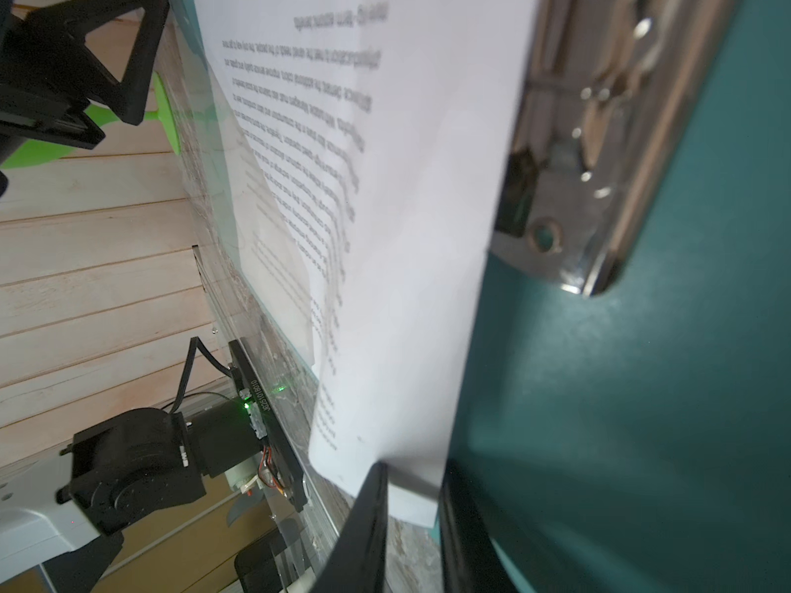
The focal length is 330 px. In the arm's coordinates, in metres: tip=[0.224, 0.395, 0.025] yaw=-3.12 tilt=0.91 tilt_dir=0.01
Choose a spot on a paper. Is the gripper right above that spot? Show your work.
Paper: at (374, 93)
Spot straight below the gripper: (408, 480)
Offset right in the picture ≈ -0.010 m
Offset up in the picture ≈ 0.091 m
Picture right, in the arm's axes = (cos(yaw), sin(yaw)) = (cos(-3.12), sin(-3.12)) = (-1.000, -0.022)
Picture up, in the arm's axes = (-sin(yaw), cos(yaw)) = (0.022, -1.000)
Move = offset right × picture right + offset up × picture up = -0.010 × (-1.000, -0.022) + 0.091 × (0.022, -1.000) = (0.012, -0.091) m
New position = tip + move = (0.224, 0.395) + (0.012, -0.091) = (0.236, 0.304) m
Length of the move = √(0.012² + (-0.091)²) = 0.092 m
Lined up (within 0.02 m)? 0.092 ≥ 0.02, so no
